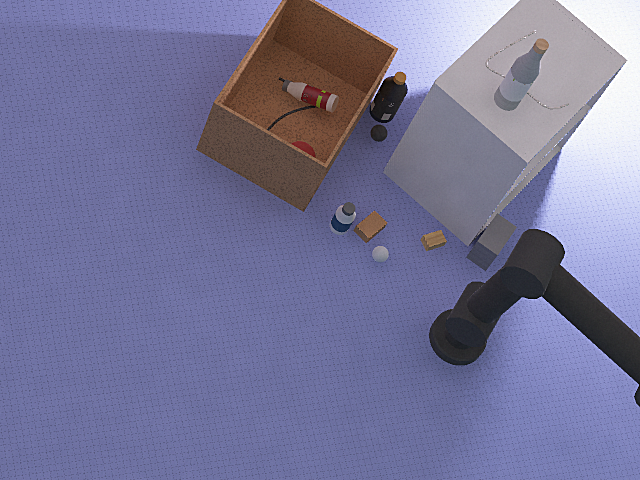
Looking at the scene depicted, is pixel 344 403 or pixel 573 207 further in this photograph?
pixel 573 207

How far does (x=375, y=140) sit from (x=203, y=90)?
0.442 meters

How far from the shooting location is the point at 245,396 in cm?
392.4

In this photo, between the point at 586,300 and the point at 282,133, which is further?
the point at 282,133

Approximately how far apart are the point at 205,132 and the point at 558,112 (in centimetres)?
82.7

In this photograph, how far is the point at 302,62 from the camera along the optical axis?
14.347 ft

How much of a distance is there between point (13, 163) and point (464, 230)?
1088 mm

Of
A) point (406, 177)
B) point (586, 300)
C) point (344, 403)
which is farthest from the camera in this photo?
point (406, 177)

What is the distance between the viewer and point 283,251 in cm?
411.7

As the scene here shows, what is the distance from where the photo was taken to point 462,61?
3.974 m

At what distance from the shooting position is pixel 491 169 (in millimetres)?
3992

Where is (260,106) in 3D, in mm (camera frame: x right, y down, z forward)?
(-147, -329, 4282)

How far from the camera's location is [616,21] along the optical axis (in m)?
4.692

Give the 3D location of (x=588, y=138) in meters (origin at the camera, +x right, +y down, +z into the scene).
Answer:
(0.694, -0.262, 4.491)

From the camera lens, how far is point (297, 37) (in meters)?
4.329

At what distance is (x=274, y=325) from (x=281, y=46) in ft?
2.534

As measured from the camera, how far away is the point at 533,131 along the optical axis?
3.934m
